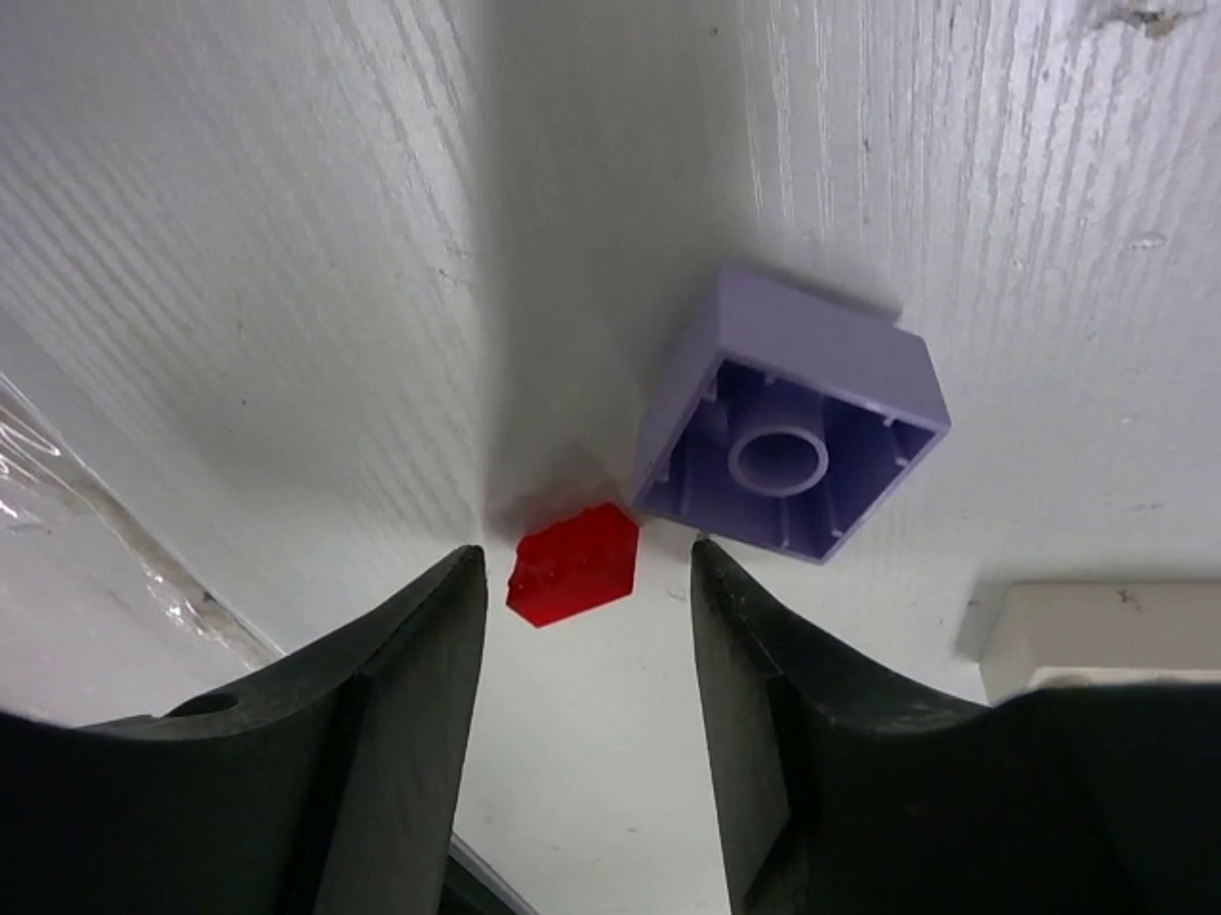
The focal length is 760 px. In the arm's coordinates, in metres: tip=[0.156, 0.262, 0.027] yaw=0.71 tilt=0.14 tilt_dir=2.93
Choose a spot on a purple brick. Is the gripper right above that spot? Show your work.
Purple brick: pixel (794, 408)
Going straight down, the gripper lands at: (587, 560)
Error right in the image ~ 0.031 m
Error up in the image ~ 0.054 m
Image right, in the arm's axes = (cos(yaw), sin(yaw)) = (cos(0.71), sin(0.71)) = (0.758, 0.652)
Image up, in the arm's axes = (-sin(yaw), cos(yaw)) = (-0.652, 0.758)
Move = error right * image right + error up * image up = 0.031 * (0.758, 0.652) + 0.054 * (-0.652, 0.758) = (-0.012, 0.061) m
Target = tip + move = (0.156, 0.262) + (-0.012, 0.061) = (0.144, 0.323) m
Length of the move = sqrt((-0.012)**2 + 0.061**2) = 0.062 m
Lined up (within 0.02 m)? 0.062 >= 0.02, so no
